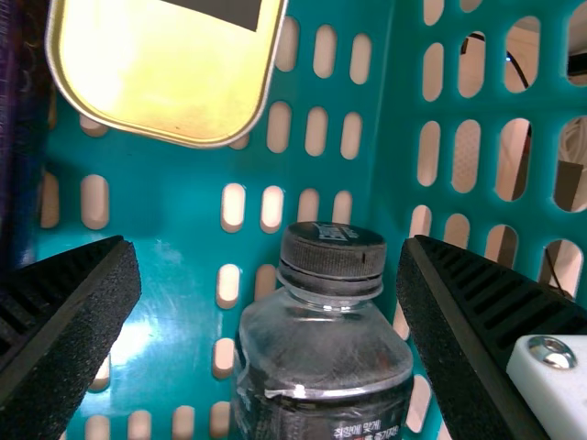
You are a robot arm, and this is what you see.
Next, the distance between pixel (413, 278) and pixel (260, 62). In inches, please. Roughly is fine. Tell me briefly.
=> The estimated distance from pixel (260, 62) to pixel (413, 278) is 3 inches.
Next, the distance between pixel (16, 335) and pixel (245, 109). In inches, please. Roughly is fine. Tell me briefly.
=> The estimated distance from pixel (245, 109) to pixel (16, 335) is 3 inches.
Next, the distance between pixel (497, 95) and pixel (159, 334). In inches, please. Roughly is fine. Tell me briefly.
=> The estimated distance from pixel (159, 334) to pixel (497, 95) is 6 inches.
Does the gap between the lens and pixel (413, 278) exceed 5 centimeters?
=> yes
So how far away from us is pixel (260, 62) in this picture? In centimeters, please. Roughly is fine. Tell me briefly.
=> Pixel (260, 62) has a depth from the camera of 10 centimeters.
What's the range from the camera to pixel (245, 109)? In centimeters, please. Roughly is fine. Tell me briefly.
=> From the viewpoint of this photo, pixel (245, 109) is 10 centimeters away.
